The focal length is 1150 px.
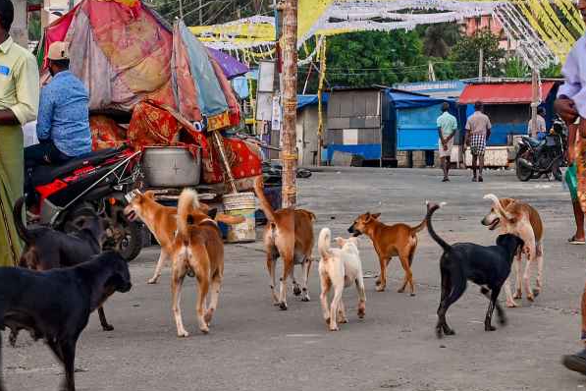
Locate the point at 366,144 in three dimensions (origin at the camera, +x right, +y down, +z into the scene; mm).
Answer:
(2877, -1976, 44757)

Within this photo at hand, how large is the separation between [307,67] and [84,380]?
198 feet

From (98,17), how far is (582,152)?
28.0 feet

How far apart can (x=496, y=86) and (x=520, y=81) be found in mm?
1314

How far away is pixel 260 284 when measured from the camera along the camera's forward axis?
992cm

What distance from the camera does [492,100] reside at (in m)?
41.8

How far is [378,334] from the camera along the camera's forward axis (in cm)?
747

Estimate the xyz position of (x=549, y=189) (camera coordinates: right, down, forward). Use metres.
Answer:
(5.31, -0.13, 23.73)

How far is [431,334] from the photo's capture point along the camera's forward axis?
742 centimetres

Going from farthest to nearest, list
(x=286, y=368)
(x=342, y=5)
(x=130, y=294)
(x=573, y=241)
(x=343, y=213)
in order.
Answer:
(x=342, y=5) > (x=343, y=213) > (x=573, y=241) > (x=130, y=294) > (x=286, y=368)

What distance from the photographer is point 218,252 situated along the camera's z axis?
7641mm

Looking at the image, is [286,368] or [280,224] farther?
[280,224]

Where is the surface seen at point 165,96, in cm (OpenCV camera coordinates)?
(-151, -116, 1352)

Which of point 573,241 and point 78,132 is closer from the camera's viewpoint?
point 78,132

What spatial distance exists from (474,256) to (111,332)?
245cm

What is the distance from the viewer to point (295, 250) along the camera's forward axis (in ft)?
28.9

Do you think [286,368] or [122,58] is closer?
[286,368]

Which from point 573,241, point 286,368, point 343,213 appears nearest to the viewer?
point 286,368

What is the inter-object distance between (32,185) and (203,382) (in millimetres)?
5115

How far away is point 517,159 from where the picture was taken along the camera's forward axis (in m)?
28.1

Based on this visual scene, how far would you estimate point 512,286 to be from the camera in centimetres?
936

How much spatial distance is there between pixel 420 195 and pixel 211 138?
29.3 feet

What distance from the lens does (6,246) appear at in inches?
305
